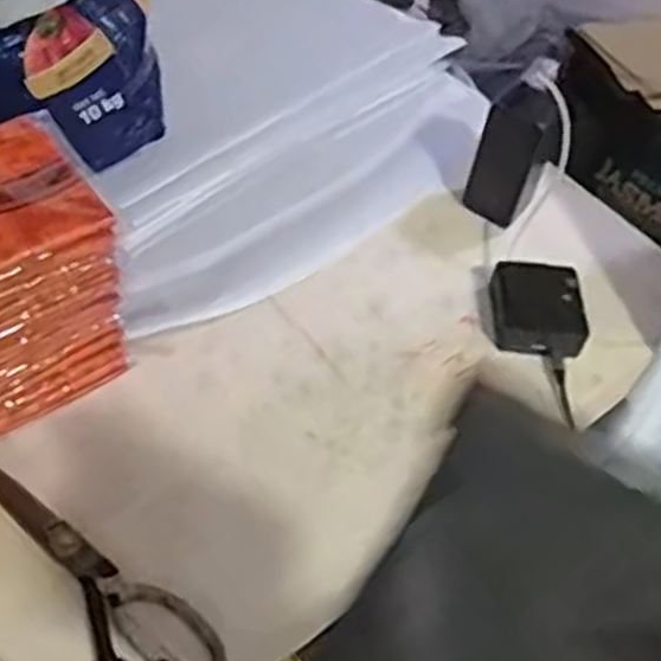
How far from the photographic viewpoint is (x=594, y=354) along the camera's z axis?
30.77 inches

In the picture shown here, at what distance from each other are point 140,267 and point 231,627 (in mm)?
308

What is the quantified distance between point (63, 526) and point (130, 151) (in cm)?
37.6

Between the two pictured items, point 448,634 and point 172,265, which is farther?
point 172,265

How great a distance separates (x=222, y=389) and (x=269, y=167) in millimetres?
263

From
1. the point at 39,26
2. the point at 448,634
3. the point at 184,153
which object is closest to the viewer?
the point at 448,634

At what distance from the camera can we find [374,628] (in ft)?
1.09

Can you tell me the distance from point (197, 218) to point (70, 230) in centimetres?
27.2

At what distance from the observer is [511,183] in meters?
0.83

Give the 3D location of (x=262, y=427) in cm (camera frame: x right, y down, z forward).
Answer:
(-5.4, 7.4, 71.6)

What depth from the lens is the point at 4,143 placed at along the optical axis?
59.5 cm

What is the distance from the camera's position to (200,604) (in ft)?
2.09

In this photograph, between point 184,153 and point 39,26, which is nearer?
point 39,26

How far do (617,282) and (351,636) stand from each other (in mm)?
622

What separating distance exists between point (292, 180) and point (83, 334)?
296 mm

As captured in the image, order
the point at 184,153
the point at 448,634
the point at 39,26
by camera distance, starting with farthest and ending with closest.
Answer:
the point at 184,153, the point at 39,26, the point at 448,634

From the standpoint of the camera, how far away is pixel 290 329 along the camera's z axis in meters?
0.76

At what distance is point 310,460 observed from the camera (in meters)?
0.71

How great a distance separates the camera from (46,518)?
632 mm

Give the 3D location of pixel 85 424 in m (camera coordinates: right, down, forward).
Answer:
(-0.186, 0.070, 0.682)

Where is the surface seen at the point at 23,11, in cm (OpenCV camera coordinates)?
(-25.3, -26.2, 70.2)

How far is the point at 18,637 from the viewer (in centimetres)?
58.8
